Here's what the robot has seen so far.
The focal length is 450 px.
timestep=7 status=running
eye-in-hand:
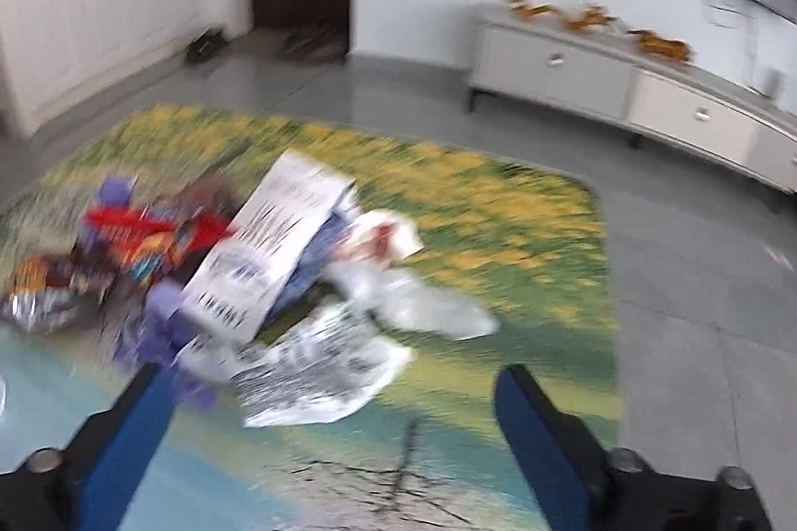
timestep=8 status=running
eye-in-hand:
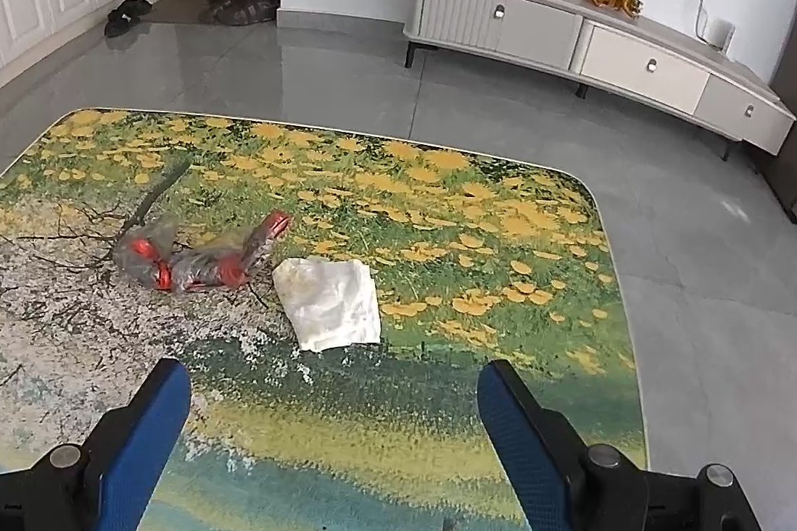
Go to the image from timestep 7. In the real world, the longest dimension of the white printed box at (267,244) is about 134 mm.
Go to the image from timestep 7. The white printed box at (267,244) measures 51 mm across.
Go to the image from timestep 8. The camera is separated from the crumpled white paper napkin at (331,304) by 274 mm.
